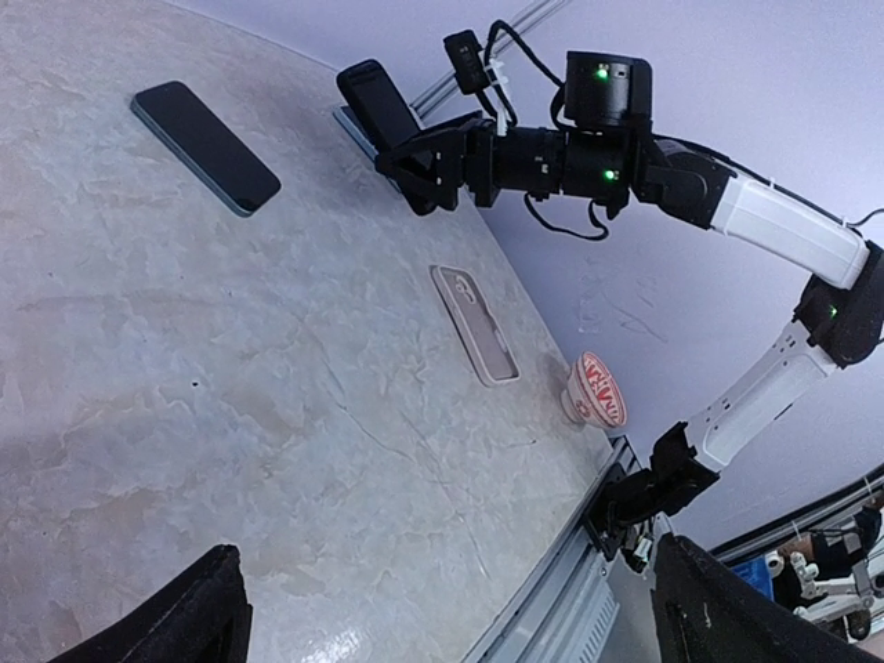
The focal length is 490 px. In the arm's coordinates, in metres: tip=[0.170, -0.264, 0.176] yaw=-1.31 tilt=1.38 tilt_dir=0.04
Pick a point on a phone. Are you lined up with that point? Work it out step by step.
Phone: at (170, 109)
Spot straight below the gripper: (176, 630)
Error right in the image ≈ -0.160 m
Error up in the image ≈ 0.337 m
Image right, in the arm's axes = (cos(yaw), sin(yaw)) = (cos(-1.31), sin(-1.31)) = (0.258, -0.966)
Image up, in the arm's axes = (-sin(yaw), cos(yaw)) = (0.966, 0.258)
Move = error right * image right + error up * image up = -0.160 * (0.258, -0.966) + 0.337 * (0.966, 0.258) = (0.284, 0.242) m
Goal = tip + move = (0.170, -0.264) + (0.284, 0.242) = (0.454, -0.022) m
Length of the move = sqrt(0.284^2 + 0.242^2) = 0.373 m
Lined up (within 0.02 m)? 0.373 >= 0.02, so no
